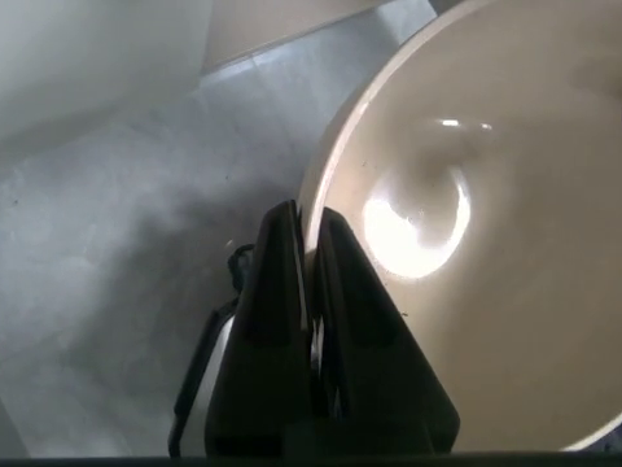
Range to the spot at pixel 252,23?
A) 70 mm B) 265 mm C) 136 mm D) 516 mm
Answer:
D) 516 mm
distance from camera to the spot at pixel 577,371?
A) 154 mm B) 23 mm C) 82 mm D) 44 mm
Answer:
A) 154 mm
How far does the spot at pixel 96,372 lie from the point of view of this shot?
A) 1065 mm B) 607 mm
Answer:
B) 607 mm
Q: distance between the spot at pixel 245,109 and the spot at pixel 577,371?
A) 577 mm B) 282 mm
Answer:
A) 577 mm
